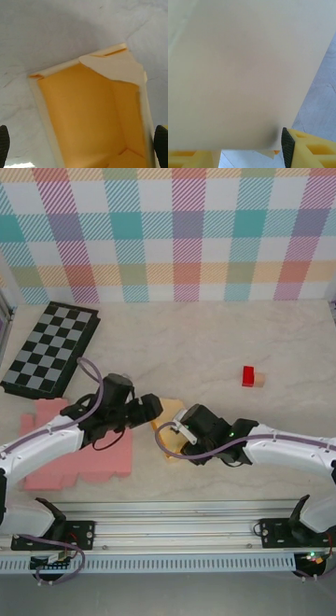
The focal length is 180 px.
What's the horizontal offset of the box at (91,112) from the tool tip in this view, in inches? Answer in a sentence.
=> For the fingers to line up with the box at (91,112), the hand should shift 0.5 inches to the right.
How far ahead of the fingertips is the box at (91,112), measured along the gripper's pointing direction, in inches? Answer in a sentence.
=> The forward offset of the box at (91,112) from the gripper's fingertips along the gripper's axis is 4.1 inches.
